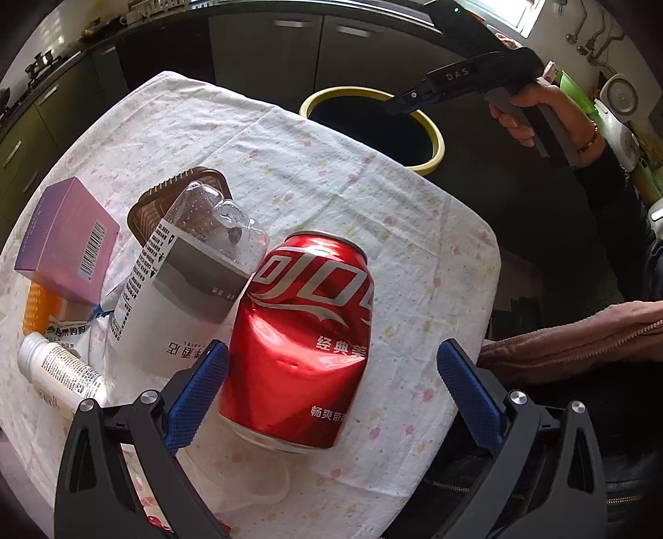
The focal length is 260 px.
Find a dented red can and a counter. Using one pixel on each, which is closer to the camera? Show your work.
Dented red can: at (303, 340), depth ≈ 12.2 cm
Counter: at (414, 232), depth ≈ 22.1 cm
Depths: 12.2 < 22.1
Closer to the camera: dented red can
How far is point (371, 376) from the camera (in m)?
0.173
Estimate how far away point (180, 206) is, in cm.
10.7
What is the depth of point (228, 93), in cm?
26.2
